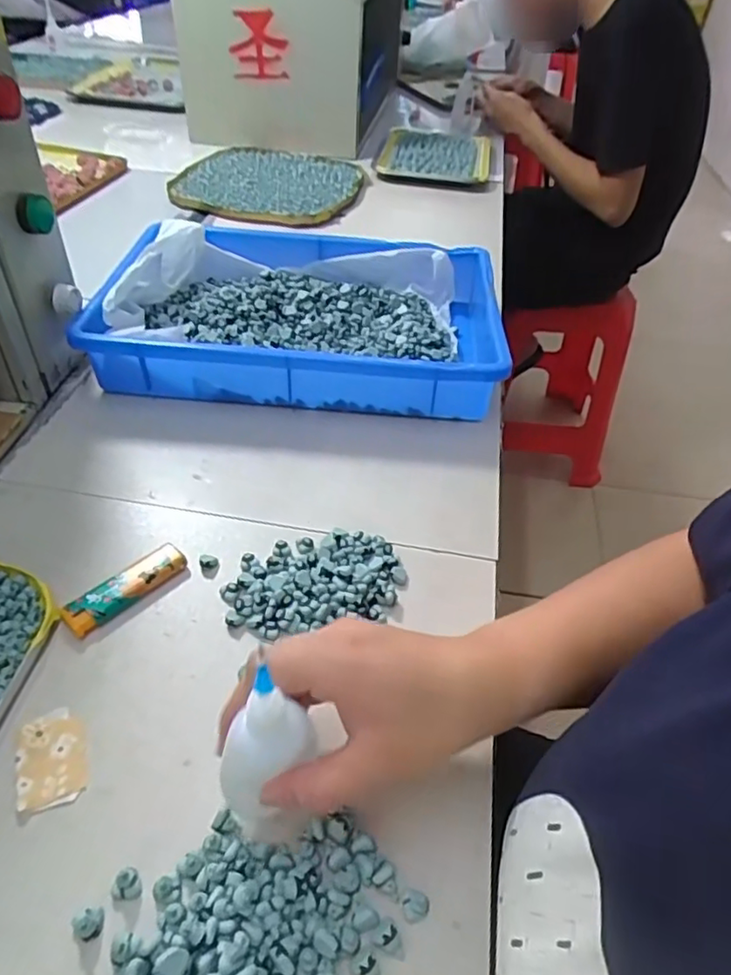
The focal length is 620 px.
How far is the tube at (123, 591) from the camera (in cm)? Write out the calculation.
Opposite edges: (66, 626), (181, 552)
True size ≈ 8.6 cm
Apparent size = √((181 − 66)² + (626 − 552)²) = 137 px
Depth = focal length × true size ÷ apparent size = 620 × 8.6 ÷ 137 = 38.9 cm
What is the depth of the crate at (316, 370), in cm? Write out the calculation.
Opposite edges: (72, 320), (509, 353)
True size ≈ 42.2 cm
Apparent size = √((509 − 72)² + (353 − 320)²) = 438 px
Depth = focal length × true size ÷ apparent size = 620 × 42.2 ÷ 438 = 59.7 cm
